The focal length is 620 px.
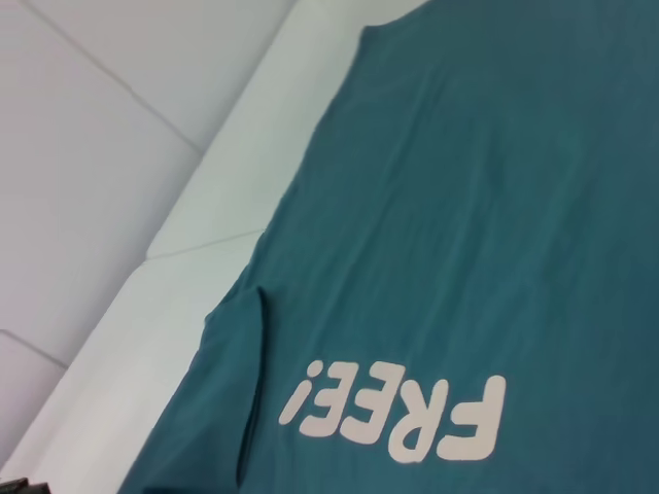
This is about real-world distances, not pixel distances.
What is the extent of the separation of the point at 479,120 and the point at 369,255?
0.141 metres

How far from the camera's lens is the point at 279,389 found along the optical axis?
471mm

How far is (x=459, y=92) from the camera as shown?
55.3 cm

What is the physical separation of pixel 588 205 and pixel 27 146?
0.765 meters

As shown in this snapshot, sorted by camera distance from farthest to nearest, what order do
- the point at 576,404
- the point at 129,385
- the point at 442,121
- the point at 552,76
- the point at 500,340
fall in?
the point at 129,385 > the point at 442,121 > the point at 552,76 > the point at 500,340 > the point at 576,404

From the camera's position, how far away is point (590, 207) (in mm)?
366

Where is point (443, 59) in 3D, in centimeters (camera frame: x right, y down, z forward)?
(10.4, -18.6, 61.3)

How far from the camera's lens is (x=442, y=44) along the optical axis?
0.635m

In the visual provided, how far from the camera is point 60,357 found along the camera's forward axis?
2.905 ft

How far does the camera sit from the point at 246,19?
3.616 ft

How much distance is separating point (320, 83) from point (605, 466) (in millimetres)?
662

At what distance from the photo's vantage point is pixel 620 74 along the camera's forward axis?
419 mm

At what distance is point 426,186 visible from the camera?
0.500 metres

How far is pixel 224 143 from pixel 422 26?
0.401m

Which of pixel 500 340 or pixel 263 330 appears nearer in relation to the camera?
pixel 500 340

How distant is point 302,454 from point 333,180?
0.291 m

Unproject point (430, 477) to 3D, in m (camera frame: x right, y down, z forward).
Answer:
(0.049, 0.120, 0.330)

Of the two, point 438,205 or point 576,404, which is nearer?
point 576,404

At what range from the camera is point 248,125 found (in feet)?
3.141

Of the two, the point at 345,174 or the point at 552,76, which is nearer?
the point at 552,76

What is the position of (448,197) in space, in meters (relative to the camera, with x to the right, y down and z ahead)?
(0.084, -0.039, 0.470)

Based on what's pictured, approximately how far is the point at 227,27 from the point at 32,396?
0.662 meters

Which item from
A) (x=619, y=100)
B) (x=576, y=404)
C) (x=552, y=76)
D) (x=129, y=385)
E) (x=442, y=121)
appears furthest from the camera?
(x=129, y=385)
